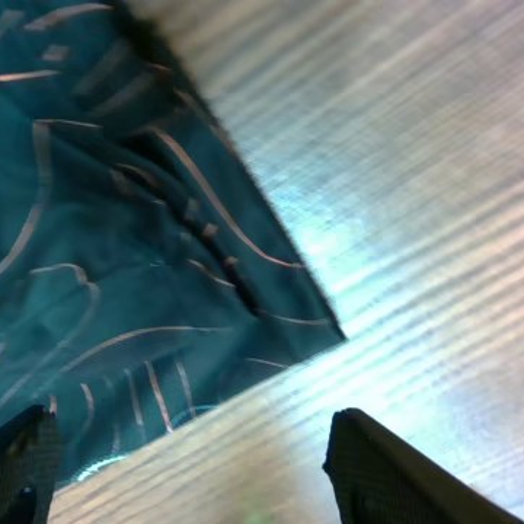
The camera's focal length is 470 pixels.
(1) Give the lateral move that would center the gripper on the dark garment at [10, 246]. Roughly is fine.
Solution: Left 6 cm.
(2) In gripper-forward terms, how far away is the dark garment at [10, 246] from the tips? Roughly is fine.
Solution: 7 cm.
(3) Would you say the end effector should go up or down, in its camera view, to point directly at the dark garment at [10, 246]?
Solution: Up.
